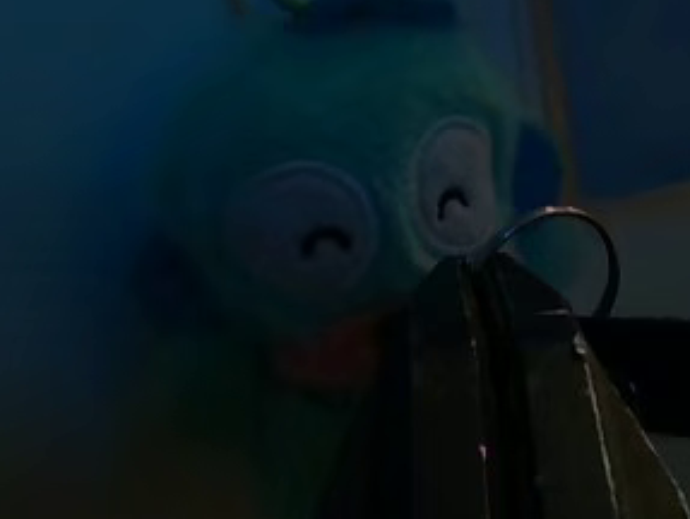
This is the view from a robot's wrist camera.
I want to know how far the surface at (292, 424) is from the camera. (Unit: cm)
~13.5 centimetres
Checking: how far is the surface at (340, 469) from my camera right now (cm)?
~8.6 centimetres
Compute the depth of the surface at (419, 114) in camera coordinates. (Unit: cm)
~12.4 centimetres
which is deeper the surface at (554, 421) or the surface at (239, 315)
the surface at (239, 315)
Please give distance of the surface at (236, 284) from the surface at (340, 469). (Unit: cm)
~4.5 centimetres
